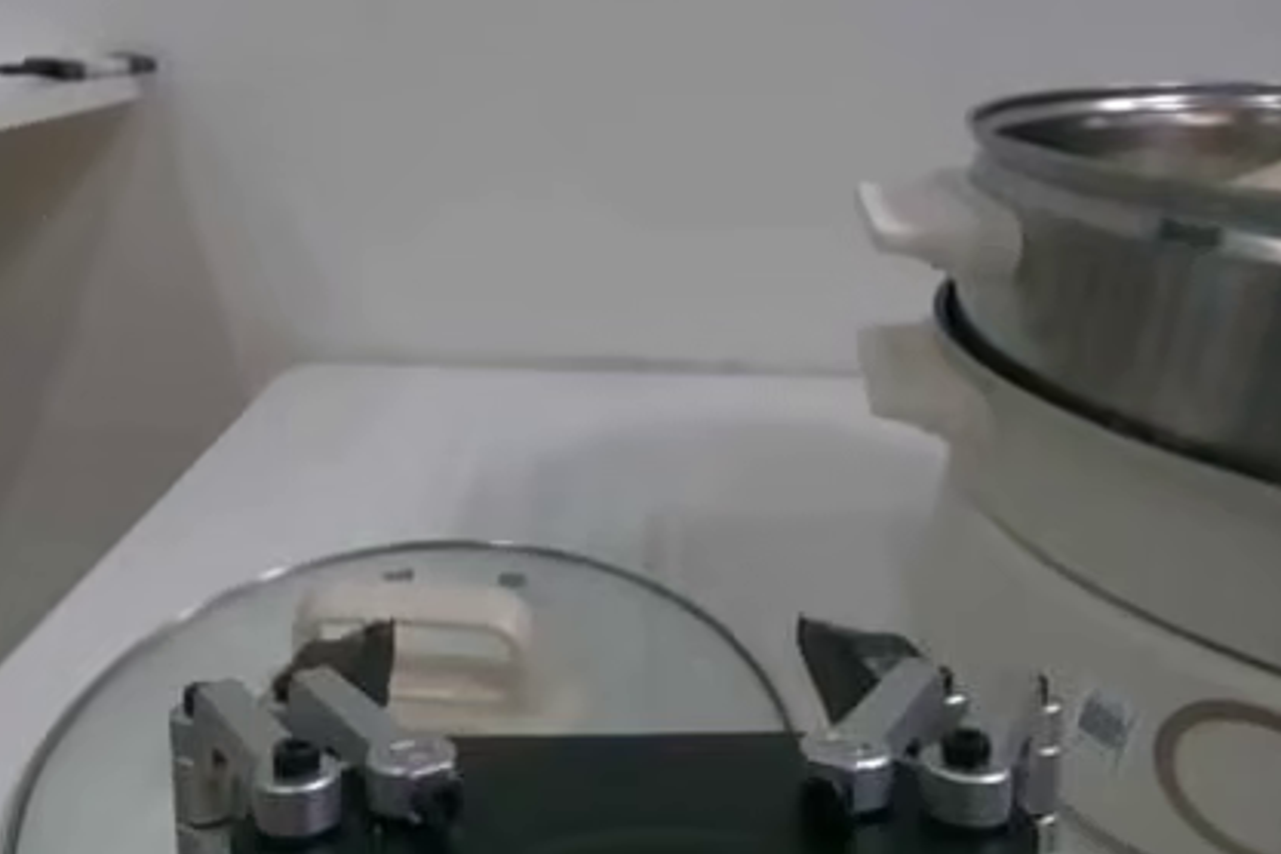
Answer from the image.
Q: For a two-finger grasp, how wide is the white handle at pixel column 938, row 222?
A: 4.4 cm.
